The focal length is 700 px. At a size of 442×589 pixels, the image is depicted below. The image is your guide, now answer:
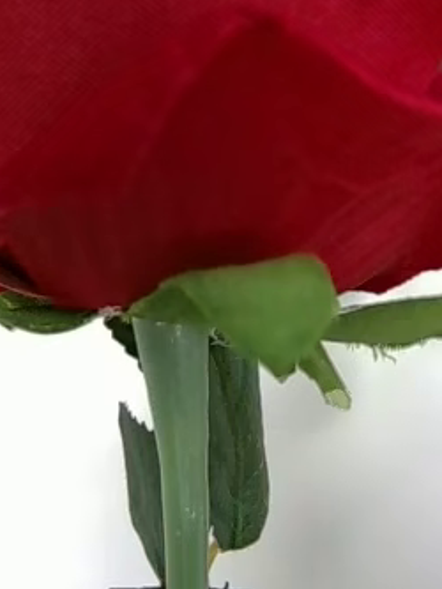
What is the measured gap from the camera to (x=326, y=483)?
0.919ft

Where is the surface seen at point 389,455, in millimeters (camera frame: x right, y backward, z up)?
(70, -296, -67)

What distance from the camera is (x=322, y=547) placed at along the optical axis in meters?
0.271

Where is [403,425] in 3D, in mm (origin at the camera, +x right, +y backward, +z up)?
(78, -304, -56)

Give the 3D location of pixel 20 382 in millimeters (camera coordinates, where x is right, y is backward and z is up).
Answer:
(-71, -244, -31)

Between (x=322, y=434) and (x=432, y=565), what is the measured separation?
6.9 cm

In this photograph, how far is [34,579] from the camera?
0.227 meters

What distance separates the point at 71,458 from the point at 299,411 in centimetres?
9.5

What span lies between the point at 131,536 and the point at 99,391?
0.170 feet

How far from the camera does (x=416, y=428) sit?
0.306m

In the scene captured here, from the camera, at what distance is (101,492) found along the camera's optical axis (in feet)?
0.801

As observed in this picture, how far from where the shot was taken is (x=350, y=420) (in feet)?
0.964

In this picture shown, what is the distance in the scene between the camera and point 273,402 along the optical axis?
0.925ft

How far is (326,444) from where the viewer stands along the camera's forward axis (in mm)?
286

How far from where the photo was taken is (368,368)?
30.6 cm
